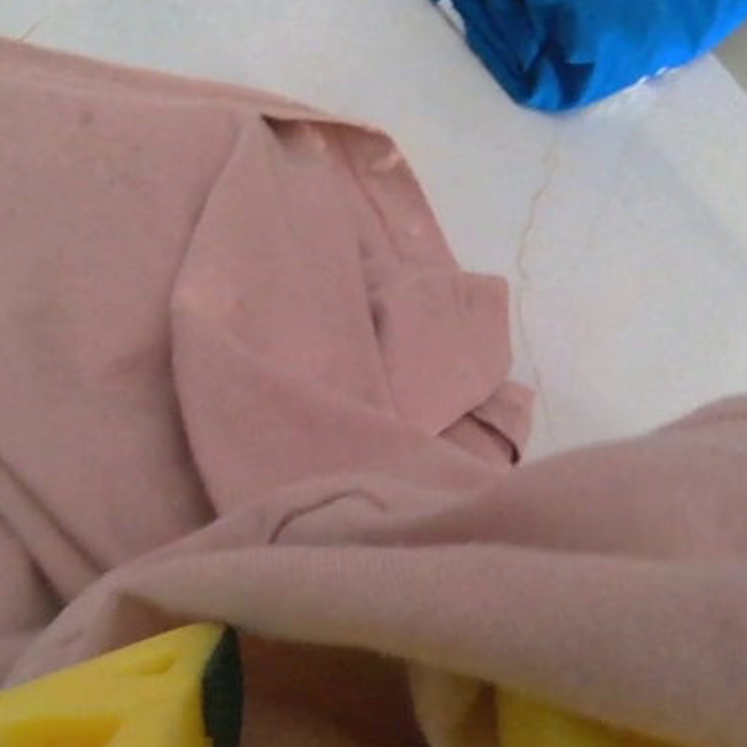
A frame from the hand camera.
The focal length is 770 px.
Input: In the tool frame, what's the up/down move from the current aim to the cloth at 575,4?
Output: 7.6 cm up
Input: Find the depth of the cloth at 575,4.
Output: 38.1 cm
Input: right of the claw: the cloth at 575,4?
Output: Yes
